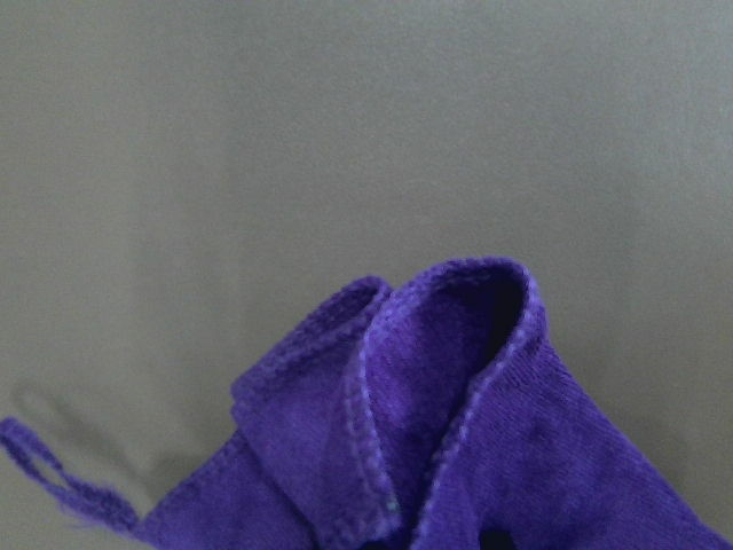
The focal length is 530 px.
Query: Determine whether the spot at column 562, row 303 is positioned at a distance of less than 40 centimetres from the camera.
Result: yes
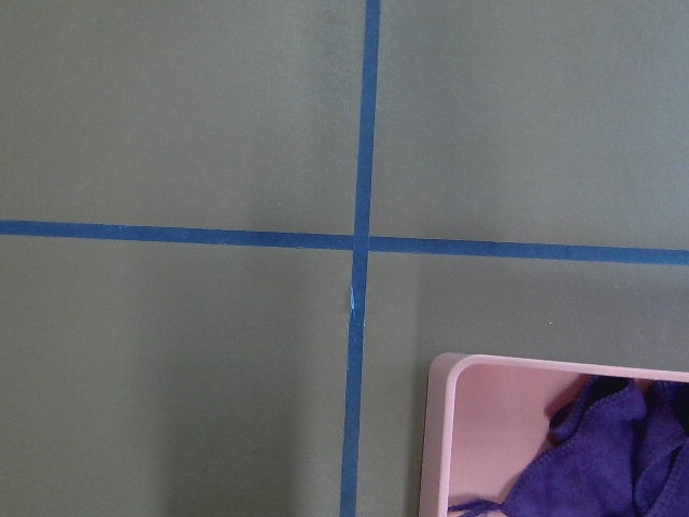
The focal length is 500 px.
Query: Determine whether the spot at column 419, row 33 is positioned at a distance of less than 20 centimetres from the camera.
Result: no
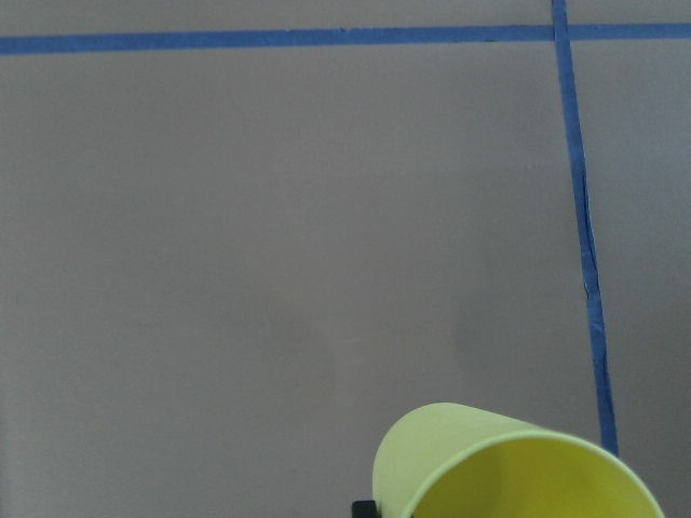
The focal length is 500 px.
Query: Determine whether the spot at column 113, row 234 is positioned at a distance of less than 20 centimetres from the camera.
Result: no
